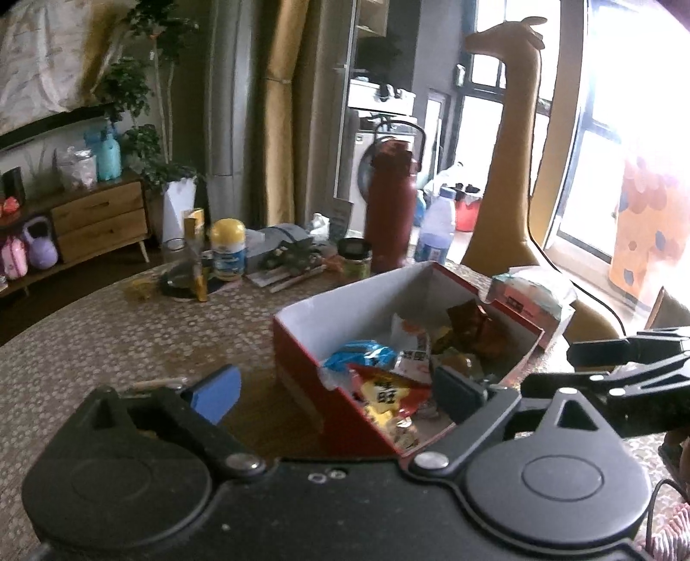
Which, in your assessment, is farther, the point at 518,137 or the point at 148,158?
the point at 148,158

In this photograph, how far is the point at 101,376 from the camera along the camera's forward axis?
0.352 m

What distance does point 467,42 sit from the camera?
0.643 metres

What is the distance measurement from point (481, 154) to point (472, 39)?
6.726ft

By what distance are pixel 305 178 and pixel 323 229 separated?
3.332 feet

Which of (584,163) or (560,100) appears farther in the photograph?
(584,163)

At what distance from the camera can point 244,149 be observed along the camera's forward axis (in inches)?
59.46

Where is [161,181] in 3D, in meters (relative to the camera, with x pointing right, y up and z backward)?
(-0.865, 0.553, -1.332)

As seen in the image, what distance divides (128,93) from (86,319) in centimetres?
129.0

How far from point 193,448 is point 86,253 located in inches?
65.80

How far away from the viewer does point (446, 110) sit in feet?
7.395

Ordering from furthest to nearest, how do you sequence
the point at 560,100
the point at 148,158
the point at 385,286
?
the point at 148,158 > the point at 560,100 > the point at 385,286

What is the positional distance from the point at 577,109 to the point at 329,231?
0.903 meters

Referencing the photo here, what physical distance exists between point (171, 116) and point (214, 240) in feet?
4.405

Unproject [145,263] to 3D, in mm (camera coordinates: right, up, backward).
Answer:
(-1006, 159, -1455)

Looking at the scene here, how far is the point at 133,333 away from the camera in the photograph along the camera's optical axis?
433 mm

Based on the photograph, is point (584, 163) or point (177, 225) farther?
point (584, 163)

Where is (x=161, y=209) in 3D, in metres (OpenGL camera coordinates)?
(-0.912, 0.437, -1.440)

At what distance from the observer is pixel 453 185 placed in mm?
2433

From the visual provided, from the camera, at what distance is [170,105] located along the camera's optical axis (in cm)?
129.5

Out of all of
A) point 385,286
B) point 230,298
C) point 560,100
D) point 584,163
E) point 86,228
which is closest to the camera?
point 385,286

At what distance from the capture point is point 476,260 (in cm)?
92.9

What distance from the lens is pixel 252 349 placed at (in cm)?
44.1
